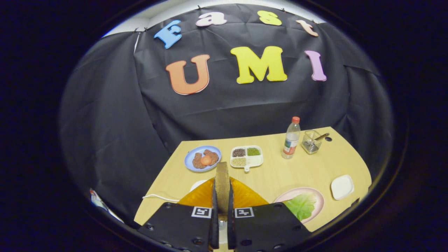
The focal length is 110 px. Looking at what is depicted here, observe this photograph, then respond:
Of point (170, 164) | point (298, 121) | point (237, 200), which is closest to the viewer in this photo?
point (237, 200)

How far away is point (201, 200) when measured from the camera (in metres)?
0.081

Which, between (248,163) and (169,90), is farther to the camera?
(169,90)

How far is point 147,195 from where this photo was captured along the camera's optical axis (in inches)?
12.53

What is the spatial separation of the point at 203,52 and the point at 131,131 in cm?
80.2

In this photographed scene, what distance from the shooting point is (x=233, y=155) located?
569mm

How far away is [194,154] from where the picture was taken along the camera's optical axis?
0.620m

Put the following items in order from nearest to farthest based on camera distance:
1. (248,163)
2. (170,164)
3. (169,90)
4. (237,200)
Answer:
(237,200) < (248,163) < (170,164) < (169,90)

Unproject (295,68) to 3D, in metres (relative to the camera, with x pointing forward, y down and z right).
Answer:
(0.584, -0.489, 0.491)

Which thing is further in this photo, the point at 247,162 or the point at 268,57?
the point at 268,57

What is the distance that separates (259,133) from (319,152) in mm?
483

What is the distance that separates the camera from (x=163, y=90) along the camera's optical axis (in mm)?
684

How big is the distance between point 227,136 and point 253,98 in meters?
0.377

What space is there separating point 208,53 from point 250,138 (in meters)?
0.724

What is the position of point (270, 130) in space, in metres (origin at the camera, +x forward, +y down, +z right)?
(0.824, 0.020, 0.331)

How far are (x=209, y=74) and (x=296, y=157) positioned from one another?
2.528 ft

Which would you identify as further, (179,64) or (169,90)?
(169,90)

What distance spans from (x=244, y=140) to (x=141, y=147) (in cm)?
76.9

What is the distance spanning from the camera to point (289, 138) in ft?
1.451

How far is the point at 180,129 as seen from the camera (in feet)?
2.780

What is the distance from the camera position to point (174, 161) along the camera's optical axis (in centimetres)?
59.2

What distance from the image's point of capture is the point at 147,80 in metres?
0.618

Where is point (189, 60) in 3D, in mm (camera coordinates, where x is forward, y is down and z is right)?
(607, -535, -262)
